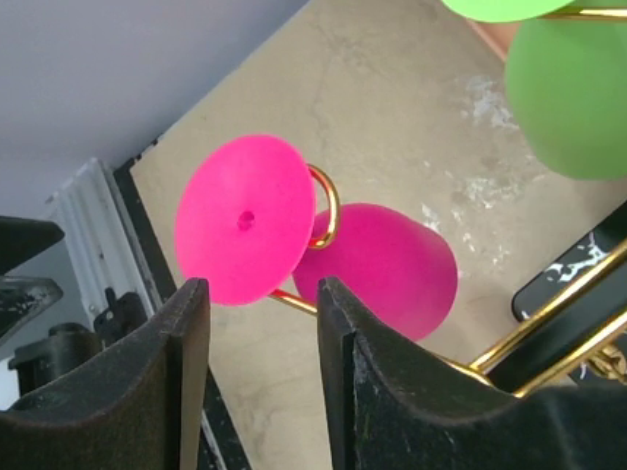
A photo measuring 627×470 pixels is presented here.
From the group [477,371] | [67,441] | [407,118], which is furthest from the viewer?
[407,118]

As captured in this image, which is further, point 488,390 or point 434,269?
point 434,269

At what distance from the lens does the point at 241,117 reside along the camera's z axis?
62.4cm

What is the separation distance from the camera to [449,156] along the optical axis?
0.505m

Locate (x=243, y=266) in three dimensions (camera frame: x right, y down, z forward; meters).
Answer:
(-0.030, 0.013, 0.238)

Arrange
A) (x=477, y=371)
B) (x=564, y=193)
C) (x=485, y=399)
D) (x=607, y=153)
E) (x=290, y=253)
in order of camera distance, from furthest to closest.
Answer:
1. (x=564, y=193)
2. (x=607, y=153)
3. (x=290, y=253)
4. (x=477, y=371)
5. (x=485, y=399)

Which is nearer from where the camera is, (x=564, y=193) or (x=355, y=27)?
(x=564, y=193)

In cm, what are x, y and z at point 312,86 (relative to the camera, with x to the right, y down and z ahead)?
(-0.2, -15.2, 58.9)

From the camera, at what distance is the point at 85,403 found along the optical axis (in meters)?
0.068

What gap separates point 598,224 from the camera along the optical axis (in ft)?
1.395

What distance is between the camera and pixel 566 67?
0.869 feet

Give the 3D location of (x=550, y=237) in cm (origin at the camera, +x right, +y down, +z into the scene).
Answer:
(18.1, 0.1, 45.5)

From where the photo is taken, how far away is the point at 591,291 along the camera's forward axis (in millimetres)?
179

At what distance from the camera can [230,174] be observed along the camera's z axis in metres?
0.255

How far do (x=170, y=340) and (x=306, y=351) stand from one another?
44.2 cm

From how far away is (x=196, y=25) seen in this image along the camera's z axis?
619 mm

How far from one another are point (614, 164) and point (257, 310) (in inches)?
13.72

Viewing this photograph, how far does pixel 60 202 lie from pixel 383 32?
18.17 inches

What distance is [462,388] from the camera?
78 millimetres

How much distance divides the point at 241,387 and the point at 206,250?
33.5 centimetres

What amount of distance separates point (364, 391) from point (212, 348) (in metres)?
0.518

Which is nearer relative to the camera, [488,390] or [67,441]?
[67,441]

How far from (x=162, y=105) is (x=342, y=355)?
0.652m
